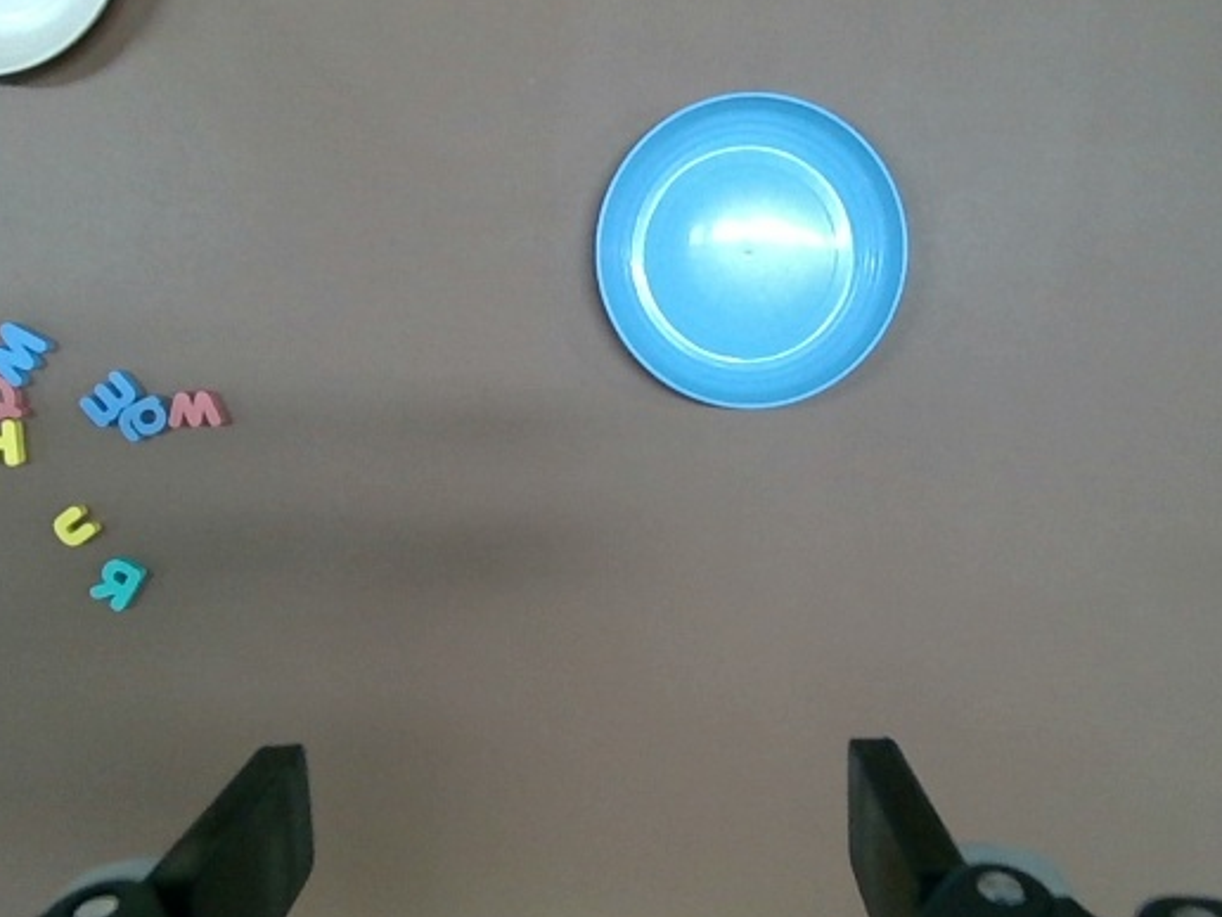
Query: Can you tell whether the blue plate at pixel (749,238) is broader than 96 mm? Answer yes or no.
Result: Yes.
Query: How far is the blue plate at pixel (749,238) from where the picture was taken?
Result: About 596 mm.
